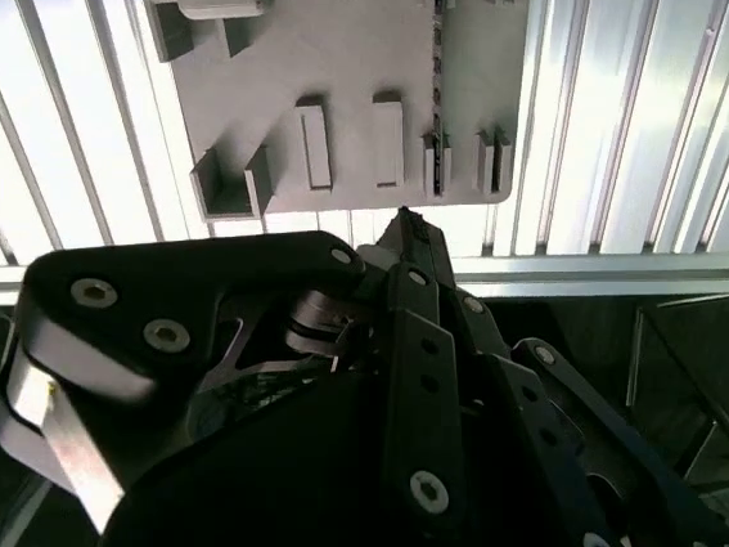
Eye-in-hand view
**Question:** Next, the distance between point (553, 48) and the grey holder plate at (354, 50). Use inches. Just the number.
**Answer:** 4.6

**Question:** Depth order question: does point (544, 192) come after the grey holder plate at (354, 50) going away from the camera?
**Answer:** yes

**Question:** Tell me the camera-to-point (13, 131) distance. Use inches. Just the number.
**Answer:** 13.3

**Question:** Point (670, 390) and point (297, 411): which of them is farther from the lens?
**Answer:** point (670, 390)

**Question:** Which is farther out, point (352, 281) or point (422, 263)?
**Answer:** point (422, 263)

